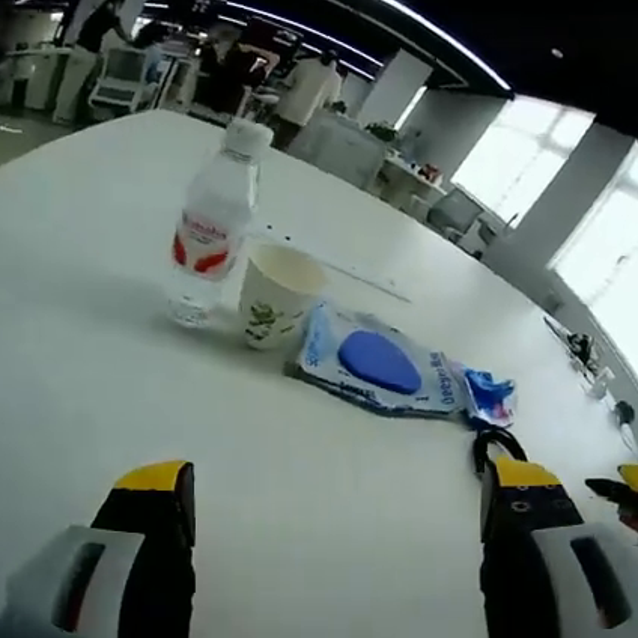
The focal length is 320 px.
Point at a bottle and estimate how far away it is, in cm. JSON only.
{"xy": [214, 223], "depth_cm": 19.9}
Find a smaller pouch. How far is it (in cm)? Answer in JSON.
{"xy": [488, 394], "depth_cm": 40.3}
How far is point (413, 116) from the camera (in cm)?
515.4
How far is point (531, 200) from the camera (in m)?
2.792
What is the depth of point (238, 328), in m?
0.286
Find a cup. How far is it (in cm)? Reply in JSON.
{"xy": [273, 295], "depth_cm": 24.5}
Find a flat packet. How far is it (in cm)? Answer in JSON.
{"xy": [378, 366], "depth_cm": 34.5}
